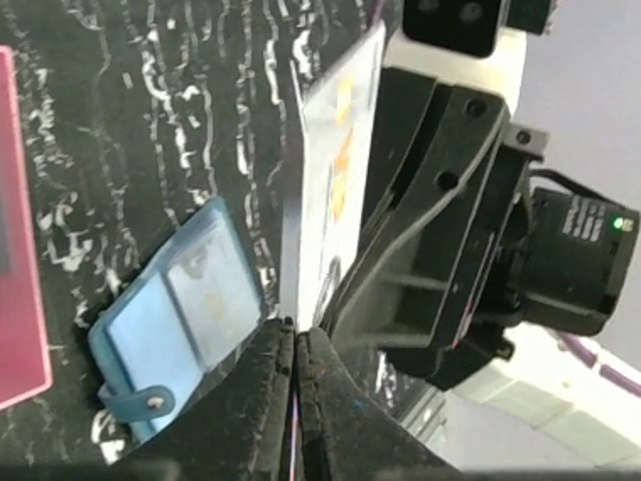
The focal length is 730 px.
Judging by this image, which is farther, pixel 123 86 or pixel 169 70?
pixel 169 70

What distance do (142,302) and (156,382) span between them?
5.4cm

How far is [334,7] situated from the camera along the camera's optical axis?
0.69 meters

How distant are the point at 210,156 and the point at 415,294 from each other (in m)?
0.29

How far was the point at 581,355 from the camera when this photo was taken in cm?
42.0

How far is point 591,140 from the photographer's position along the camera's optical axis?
31.67 inches

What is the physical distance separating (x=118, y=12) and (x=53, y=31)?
0.06 metres

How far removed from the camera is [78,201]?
42.8 cm

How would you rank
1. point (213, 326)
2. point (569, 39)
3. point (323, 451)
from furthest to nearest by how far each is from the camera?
1. point (569, 39)
2. point (213, 326)
3. point (323, 451)

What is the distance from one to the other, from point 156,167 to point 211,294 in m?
0.10

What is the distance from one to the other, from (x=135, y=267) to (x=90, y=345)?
60 mm

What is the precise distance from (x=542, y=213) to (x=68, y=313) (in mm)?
271

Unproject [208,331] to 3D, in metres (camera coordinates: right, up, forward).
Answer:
(-0.080, -0.065, 0.520)

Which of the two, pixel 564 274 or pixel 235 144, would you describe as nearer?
pixel 564 274

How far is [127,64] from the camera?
0.46m

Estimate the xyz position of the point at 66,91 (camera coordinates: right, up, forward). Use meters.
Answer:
(-0.146, 0.085, 0.416)

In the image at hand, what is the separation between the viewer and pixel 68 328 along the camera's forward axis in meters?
0.43

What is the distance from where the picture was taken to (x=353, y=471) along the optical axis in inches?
2.91

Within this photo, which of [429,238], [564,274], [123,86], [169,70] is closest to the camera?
[429,238]

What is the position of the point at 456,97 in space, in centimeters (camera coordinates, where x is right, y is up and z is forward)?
(5.2, 5.5, 28.0)

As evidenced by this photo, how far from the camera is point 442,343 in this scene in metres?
0.29

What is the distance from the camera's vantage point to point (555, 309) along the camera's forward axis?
1.180 feet
